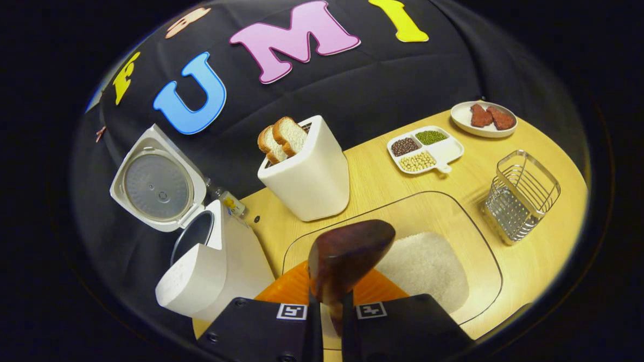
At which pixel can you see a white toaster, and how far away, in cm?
[306,178], 28.0 cm

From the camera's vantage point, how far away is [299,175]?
277 millimetres

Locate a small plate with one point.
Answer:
(483, 121)

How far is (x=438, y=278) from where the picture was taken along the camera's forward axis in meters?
0.140

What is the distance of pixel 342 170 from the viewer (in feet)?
1.202

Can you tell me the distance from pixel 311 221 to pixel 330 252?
319mm

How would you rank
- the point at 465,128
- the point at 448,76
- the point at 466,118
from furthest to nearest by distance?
1. the point at 448,76
2. the point at 466,118
3. the point at 465,128

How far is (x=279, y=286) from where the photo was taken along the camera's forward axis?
8.1 cm

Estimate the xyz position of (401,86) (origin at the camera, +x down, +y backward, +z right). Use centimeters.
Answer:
(-37.5, -47.7, 27.4)

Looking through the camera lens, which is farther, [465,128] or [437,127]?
[437,127]

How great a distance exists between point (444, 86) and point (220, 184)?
1.022 meters

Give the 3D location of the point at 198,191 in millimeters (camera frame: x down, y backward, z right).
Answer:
(27, -331, -290)

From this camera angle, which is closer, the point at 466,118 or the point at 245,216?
the point at 466,118

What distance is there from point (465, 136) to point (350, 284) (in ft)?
1.503

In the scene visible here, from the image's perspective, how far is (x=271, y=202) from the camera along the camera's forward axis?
20.18 inches

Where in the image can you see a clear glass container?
[469, 243]

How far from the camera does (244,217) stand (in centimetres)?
51.4

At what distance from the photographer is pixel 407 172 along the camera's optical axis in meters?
0.320

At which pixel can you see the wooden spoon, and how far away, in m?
(347, 256), 0.059 m

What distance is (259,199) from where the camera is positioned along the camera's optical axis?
57.2 cm

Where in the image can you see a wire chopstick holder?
(521, 196)

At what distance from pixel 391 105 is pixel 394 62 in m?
0.187
